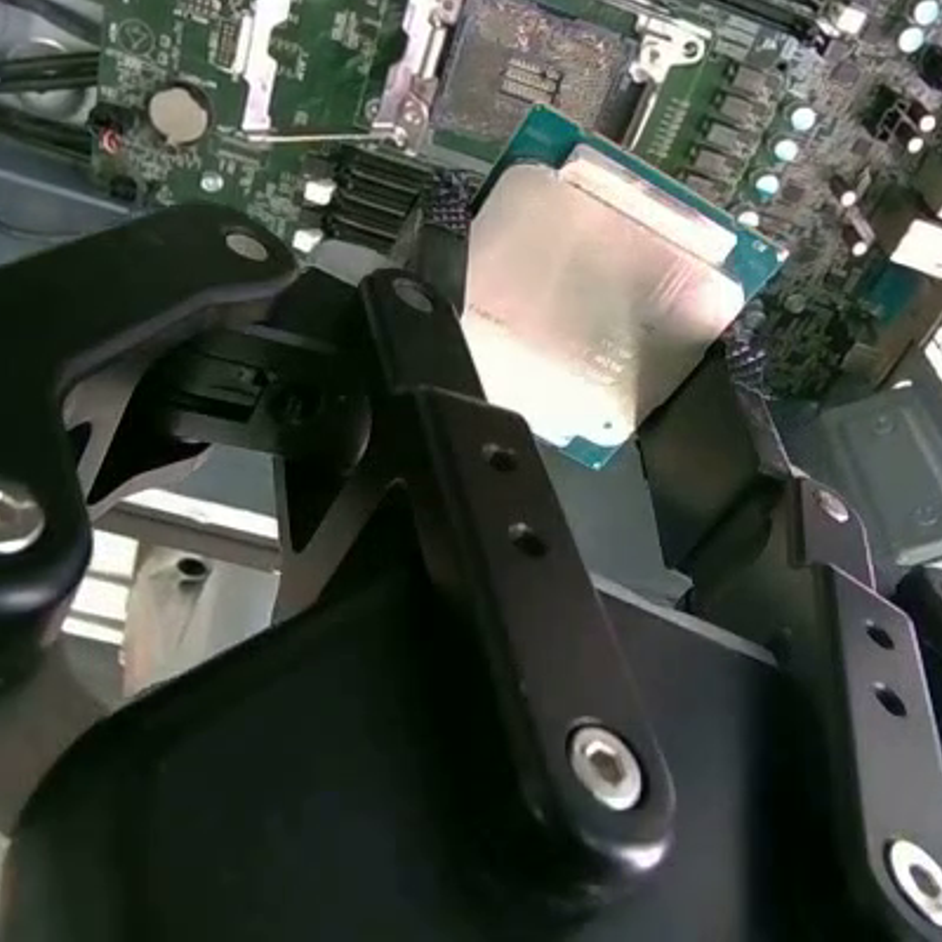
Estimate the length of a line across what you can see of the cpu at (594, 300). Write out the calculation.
Actual size ≈ 4.3 cm
Edges: (472, 220), (694, 366)
Apparent size = √((694 - 472)² + (366 - 220)²) = 266 px
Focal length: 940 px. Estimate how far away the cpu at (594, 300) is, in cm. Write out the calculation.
Distance = focal length · actual size / apparent size = 940 · 4.3 / 266 = 15.2 cm
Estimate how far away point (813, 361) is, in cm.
38.6
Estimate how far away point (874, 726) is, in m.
0.079
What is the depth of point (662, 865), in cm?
6.5
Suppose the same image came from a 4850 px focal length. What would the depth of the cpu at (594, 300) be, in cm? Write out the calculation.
Distance = focal length · actual size / apparent size = 4850 · 4.3 / 266 = 78.4 cm
